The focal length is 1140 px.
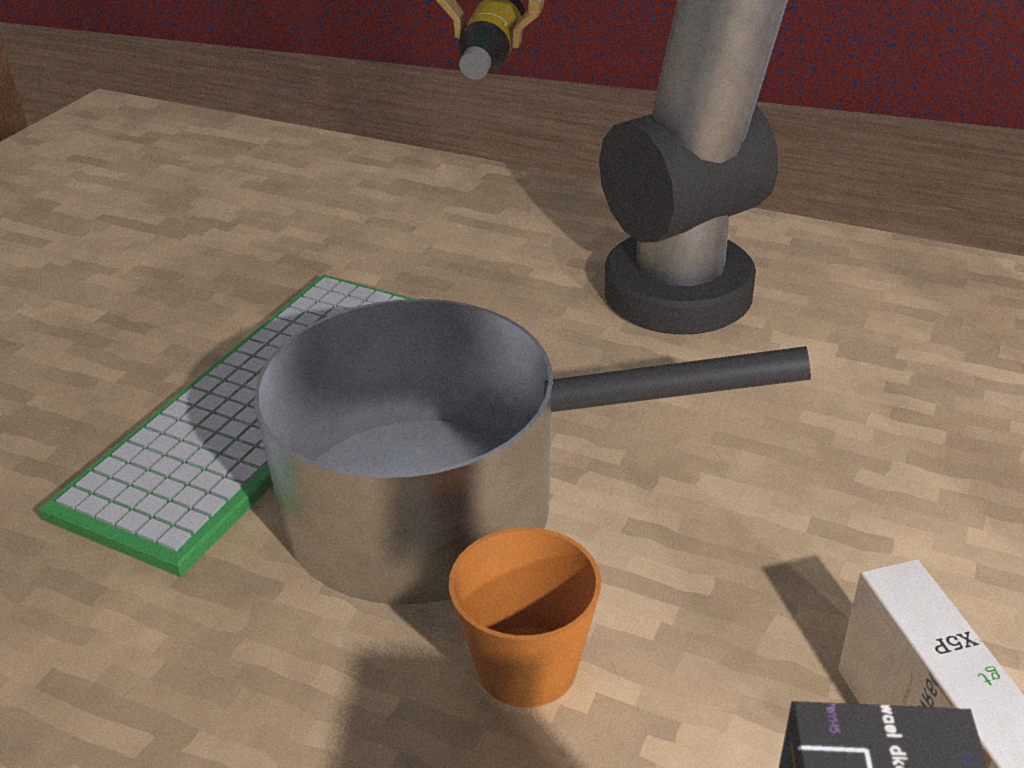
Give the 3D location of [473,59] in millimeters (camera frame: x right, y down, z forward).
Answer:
(-39, -328, 1152)

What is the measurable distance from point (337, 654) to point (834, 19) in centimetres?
274.8

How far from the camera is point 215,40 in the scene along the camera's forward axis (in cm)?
368.4

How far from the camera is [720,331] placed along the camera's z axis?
100.7 cm

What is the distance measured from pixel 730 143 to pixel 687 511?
1.000 ft

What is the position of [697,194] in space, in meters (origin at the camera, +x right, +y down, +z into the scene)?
(0.151, -0.154, 0.926)

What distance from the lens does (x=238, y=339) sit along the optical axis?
3.328ft

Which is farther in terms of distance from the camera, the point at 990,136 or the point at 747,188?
the point at 990,136

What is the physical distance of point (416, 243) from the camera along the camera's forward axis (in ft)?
3.75

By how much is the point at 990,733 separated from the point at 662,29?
2.88 meters

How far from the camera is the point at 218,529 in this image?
80.6cm

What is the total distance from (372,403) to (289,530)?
0.15 meters

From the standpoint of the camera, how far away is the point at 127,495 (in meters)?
0.83

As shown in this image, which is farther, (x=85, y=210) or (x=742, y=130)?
(x=85, y=210)

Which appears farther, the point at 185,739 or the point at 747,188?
the point at 747,188

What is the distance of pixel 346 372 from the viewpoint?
0.86m

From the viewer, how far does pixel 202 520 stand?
2.638 feet
